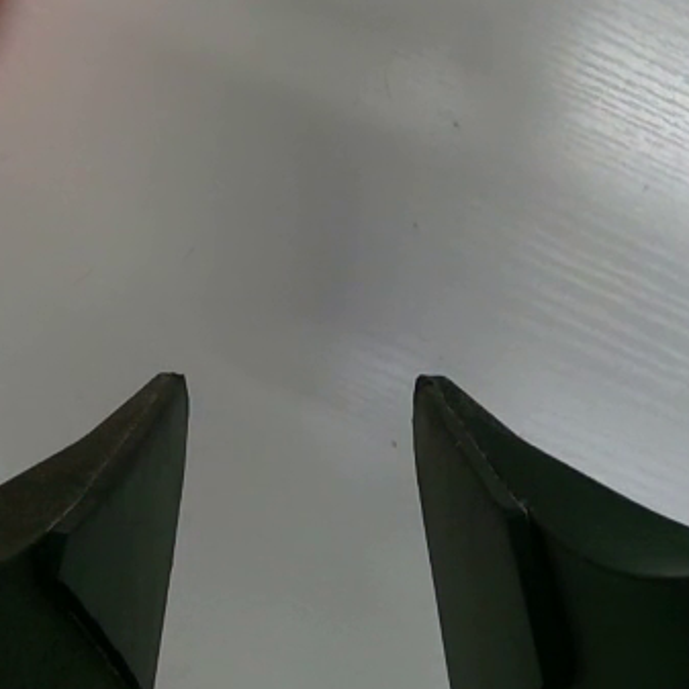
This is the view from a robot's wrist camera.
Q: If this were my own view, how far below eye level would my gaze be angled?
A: approximately 66 degrees
